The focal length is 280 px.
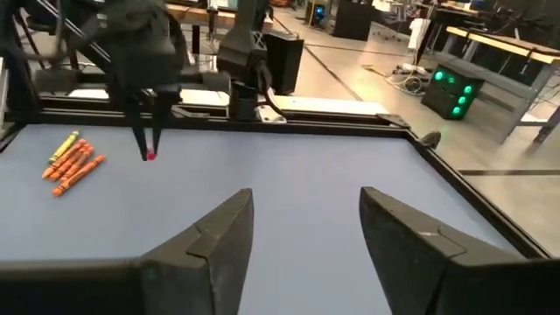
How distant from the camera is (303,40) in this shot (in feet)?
8.712

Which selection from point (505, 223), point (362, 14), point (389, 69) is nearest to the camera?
point (505, 223)

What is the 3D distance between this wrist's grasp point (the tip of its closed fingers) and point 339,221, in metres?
0.298

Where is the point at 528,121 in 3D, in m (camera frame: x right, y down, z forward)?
(2.540, -0.354, 2.855)

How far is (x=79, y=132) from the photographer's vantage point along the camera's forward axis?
46.4cm

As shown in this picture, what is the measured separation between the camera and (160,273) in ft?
0.135

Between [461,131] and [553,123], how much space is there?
3.116 feet

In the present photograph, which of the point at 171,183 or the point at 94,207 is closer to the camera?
the point at 94,207

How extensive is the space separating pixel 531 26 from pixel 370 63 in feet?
6.247

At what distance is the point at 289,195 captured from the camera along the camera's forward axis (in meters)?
0.420

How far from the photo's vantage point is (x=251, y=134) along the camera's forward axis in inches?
21.50

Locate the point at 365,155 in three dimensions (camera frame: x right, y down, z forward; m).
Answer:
(0.167, -0.001, 0.545)

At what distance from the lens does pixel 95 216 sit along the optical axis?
33.5cm

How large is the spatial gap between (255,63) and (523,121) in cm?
345.9

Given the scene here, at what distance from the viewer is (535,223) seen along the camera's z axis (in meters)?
1.836

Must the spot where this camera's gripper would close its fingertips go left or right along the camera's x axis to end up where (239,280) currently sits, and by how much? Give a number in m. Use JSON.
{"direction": "left", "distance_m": 0.022}

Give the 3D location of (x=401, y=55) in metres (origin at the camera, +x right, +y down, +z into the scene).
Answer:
(2.201, -1.797, 5.049)

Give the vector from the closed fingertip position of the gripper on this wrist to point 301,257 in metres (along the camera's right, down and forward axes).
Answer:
(0.017, 0.100, 0.223)

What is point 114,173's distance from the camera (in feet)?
1.311

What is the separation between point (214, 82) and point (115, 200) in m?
0.200

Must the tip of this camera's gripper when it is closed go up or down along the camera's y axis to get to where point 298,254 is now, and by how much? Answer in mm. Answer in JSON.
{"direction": "down", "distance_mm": 97}

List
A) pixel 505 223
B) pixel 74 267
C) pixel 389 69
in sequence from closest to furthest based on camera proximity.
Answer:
pixel 74 267, pixel 505 223, pixel 389 69

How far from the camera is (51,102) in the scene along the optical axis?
1.605 ft

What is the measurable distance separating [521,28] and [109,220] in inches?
172.84

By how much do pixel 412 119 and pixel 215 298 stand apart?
10.641 feet

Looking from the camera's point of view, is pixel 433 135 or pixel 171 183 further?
pixel 433 135

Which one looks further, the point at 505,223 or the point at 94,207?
the point at 505,223
